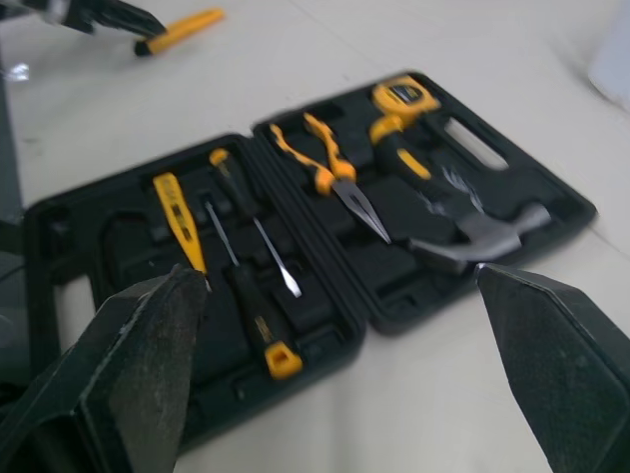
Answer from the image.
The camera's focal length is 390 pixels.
Quick one: depth of point (427, 460)? Use centimetres.
18.8
Quick one: depth of point (580, 345)? Use centimetres.
6.3
Quick one: depth of point (547, 346)? Use centimetres.
7.2
